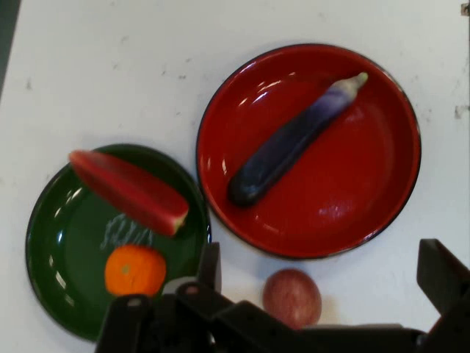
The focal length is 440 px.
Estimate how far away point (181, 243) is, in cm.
51.8
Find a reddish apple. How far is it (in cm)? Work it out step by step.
Pixel: (293, 297)
Edge pixels: (266, 280), (320, 314)
Span in pixels = √((320 − 266)² + (314 − 280)²) = 64 px
Physical span ≈ 6.3 cm
Depth = focal length × physical span ÷ span in pixels = 440 × 6.3 ÷ 64 = 43.3 cm
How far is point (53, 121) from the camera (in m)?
0.590
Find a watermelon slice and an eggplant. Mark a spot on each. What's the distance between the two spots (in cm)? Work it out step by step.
Watermelon slice: at (129, 190), depth ≈ 46.6 cm
Eggplant: at (290, 143), depth ≈ 49.5 cm
Gap in the image plane ≈ 18.0 cm
Depth gap = 49.5 − 46.6 = 2.9 cm
Distance = √(gap in the image plane² + depth gap²) = √(18.0² + 2.9²) = 18.2 cm
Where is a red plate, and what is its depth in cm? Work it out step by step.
Pixel: (352, 206)
Edge pixels: (197, 151), (421, 151)
Span in pixels = 421 − 197 = 224 px
Physical span ≈ 24.3 cm
Depth = focal length × physical span ÷ span in pixels = 440 × 24.3 ÷ 224 = 47.7 cm
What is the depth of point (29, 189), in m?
0.573
